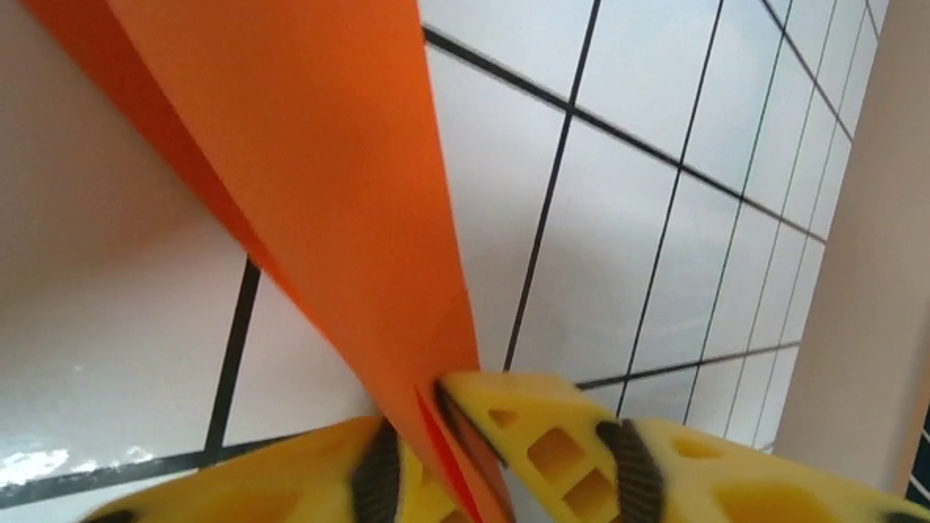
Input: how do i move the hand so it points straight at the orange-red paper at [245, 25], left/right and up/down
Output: Left by 0.048 m and up by 0.054 m
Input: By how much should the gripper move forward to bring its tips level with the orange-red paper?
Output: Roughly 0.048 m
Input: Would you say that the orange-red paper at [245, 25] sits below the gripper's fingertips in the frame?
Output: No
